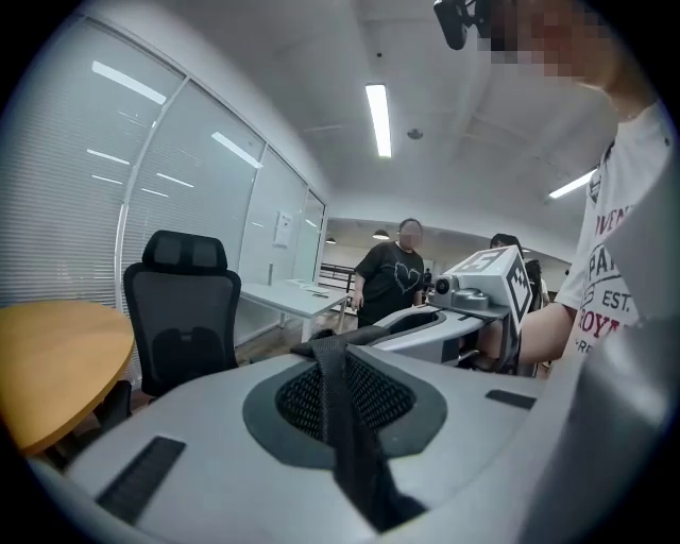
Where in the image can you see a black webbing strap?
(345,425)

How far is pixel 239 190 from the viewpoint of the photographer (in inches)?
52.41

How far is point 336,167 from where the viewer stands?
3222mm

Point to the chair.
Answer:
(180, 318)

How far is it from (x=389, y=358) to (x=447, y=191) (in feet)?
12.414

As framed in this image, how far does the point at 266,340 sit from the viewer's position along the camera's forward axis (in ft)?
5.984

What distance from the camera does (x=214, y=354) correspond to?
561 millimetres

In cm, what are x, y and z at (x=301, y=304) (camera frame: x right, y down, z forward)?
(-30.8, 27.3, 122.7)

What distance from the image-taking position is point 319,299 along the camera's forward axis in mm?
1465

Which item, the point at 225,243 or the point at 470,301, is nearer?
the point at 470,301

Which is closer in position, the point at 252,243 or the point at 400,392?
the point at 400,392

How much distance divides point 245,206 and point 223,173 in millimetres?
400

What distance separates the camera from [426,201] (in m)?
2.870

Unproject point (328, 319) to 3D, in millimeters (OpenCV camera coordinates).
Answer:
(-213, 924, 2909)

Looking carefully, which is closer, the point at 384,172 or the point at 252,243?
the point at 252,243

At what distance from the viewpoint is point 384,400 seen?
0.065 meters

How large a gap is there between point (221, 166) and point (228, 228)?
579 mm

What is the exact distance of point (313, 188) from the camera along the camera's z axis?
105.68 inches

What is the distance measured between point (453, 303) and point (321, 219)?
3402 mm
